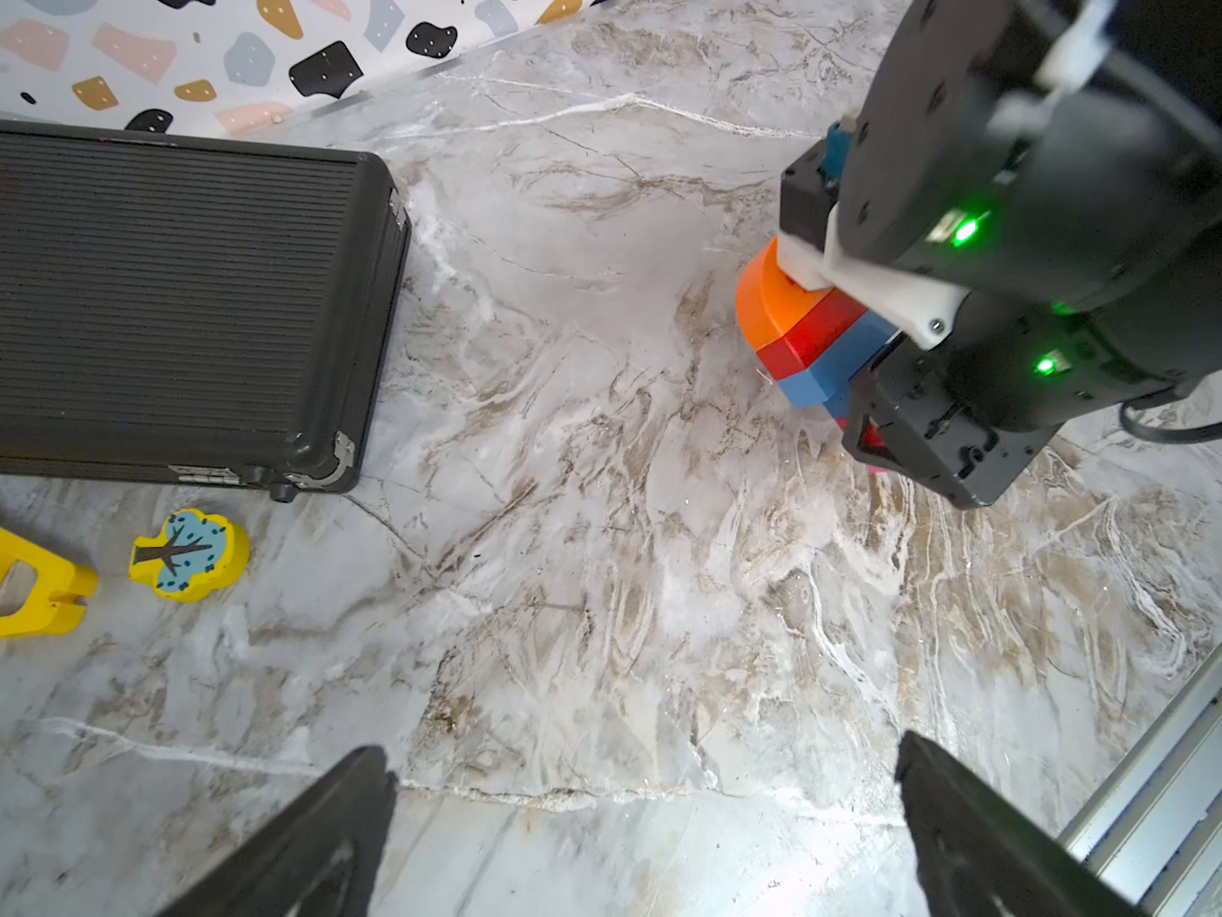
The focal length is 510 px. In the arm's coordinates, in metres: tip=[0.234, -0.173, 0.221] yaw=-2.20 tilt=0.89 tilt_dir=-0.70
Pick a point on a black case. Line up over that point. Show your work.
Black case: at (161, 284)
Spot straight below the gripper: (612, 734)
Error right in the picture ≈ -0.267 m
Error up in the picture ≈ 0.222 m
Picture right, in the arm's axes = (cos(yaw), sin(yaw)) = (cos(-2.20), sin(-2.20)) = (-0.589, -0.808)
Picture up, in the arm's axes = (-sin(yaw), cos(yaw)) = (0.808, -0.589)
Move = error right × picture right + error up × picture up = -0.267 × (-0.589, -0.808) + 0.222 × (0.808, -0.589) = (0.337, 0.085) m
New position = tip + move = (0.234, -0.173) + (0.337, 0.085) = (0.571, -0.088) m
Distance to move = √(0.337² + 0.085²) = 0.348 m
Already lined up (within 0.02 m)? 0.348 ≥ 0.02, so no
